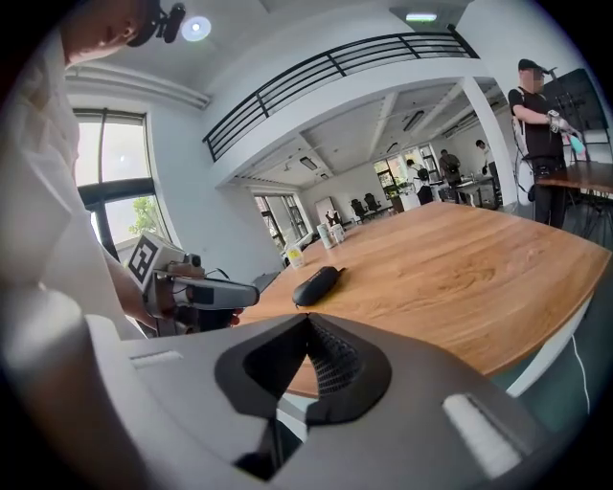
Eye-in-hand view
Q: Estimate how far from the lens pixel <221, 216> is. (in centimeters)
A: Approximately 259 cm.
Q: What's the distance to pixel <433, 216> from the camera position, in centimeters?
A: Approximately 55 cm.
Q: Say which is nearer to the lens: the case or pixel <304, 186>. If it isn't there, say NOT_FOUND.
A: The case.
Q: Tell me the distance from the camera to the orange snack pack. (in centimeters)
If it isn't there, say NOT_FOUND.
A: NOT_FOUND
